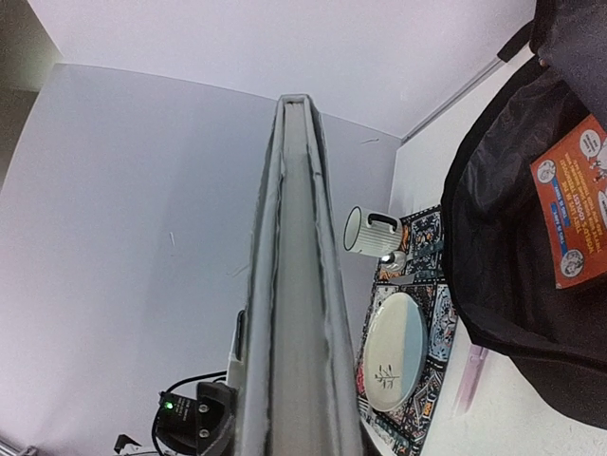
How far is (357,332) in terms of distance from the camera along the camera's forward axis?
2.197 feet

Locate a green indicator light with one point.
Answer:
(169, 406)

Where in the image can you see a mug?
[368,231]

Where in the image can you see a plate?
[394, 350]
